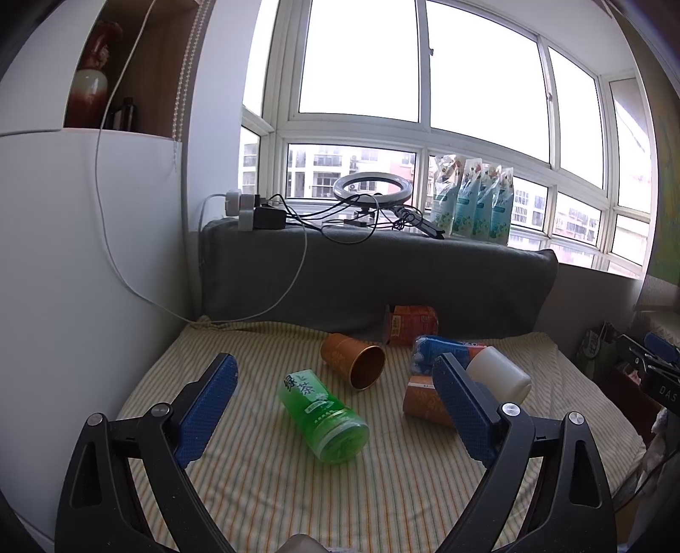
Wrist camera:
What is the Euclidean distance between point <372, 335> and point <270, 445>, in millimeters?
I'd say 312 millimeters.

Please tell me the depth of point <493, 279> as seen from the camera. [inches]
The camera is 19.6 inches from point <493, 279>.

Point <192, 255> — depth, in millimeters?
509 millimeters, roughly.

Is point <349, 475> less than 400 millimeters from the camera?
Yes

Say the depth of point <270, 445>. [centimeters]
Somewhere near 25.9 centimeters.

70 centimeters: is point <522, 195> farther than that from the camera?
Yes

